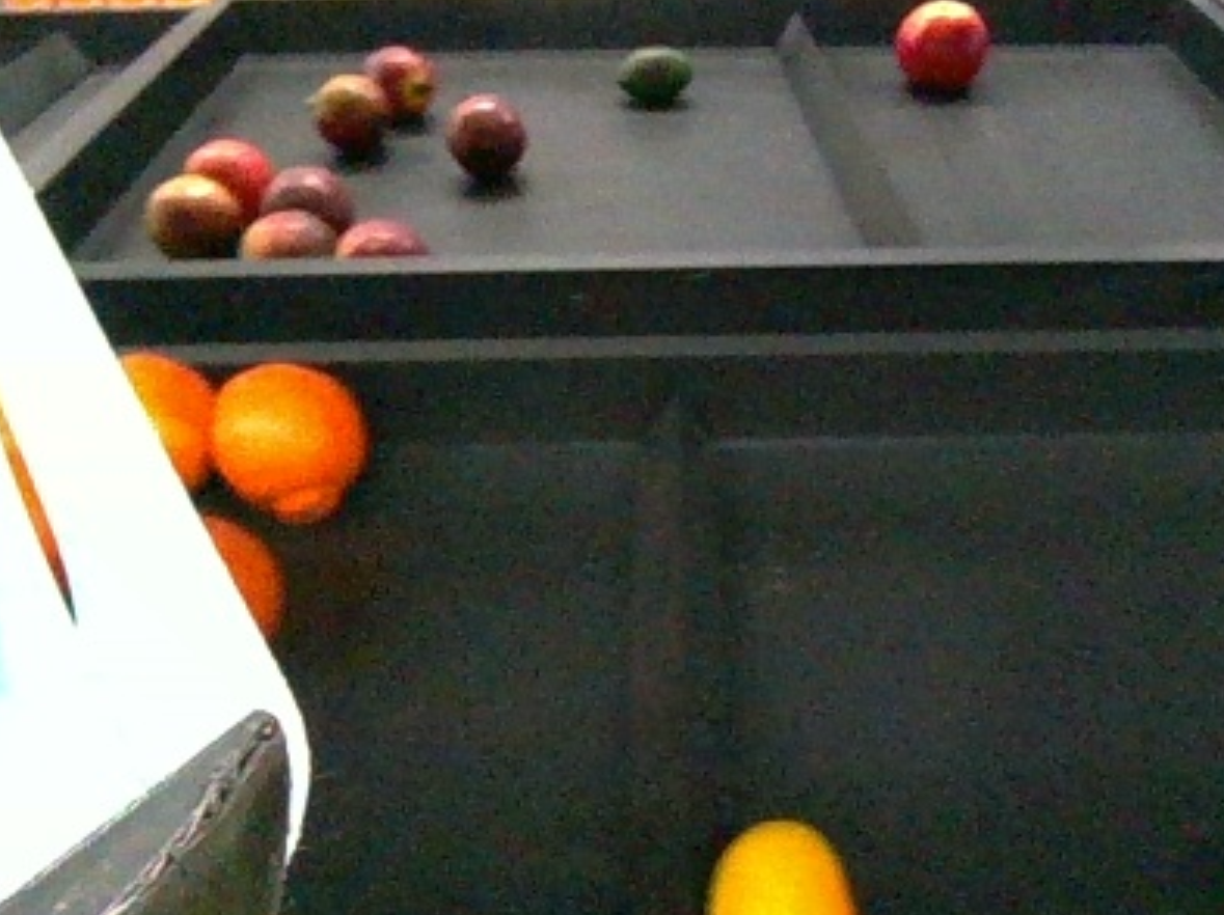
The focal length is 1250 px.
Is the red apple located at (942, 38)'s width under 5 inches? Yes.
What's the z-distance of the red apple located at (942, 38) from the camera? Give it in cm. Estimated at 114.0 centimetres.
